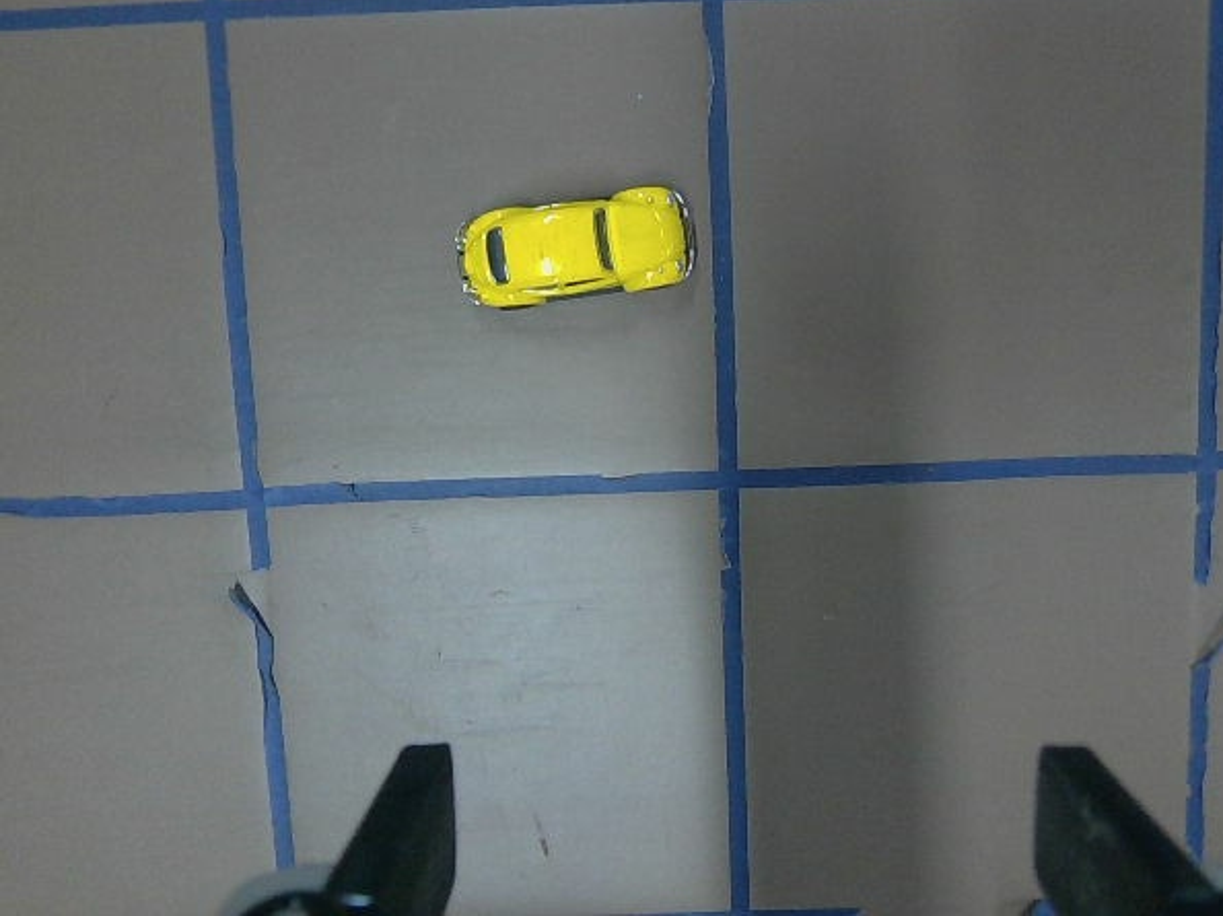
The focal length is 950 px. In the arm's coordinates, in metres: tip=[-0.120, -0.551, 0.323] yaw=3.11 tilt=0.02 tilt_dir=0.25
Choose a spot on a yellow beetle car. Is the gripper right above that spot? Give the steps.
Yellow beetle car: pixel (523, 256)
Spot straight below the gripper: (702, 467)
Offset right in the picture: about -0.082 m
Offset up in the picture: about 0.104 m
Picture right, in the arm's axes = (cos(yaw), sin(yaw)) = (cos(3.11), sin(3.11)) = (-1.000, 0.032)
Picture up, in the arm's axes = (-sin(yaw), cos(yaw)) = (-0.032, -1.000)
Move = offset right * picture right + offset up * picture up = -0.082 * (-1.000, 0.032) + 0.104 * (-0.032, -1.000) = (0.079, -0.107) m
Target = tip + move = (-0.120, -0.551) + (0.079, -0.107) = (-0.041, -0.658) m
Distance to move = sqrt(0.079^2 + (-0.107)^2) = 0.133 m
Lined up (within 0.02 m)? 0.133 >= 0.02, so no
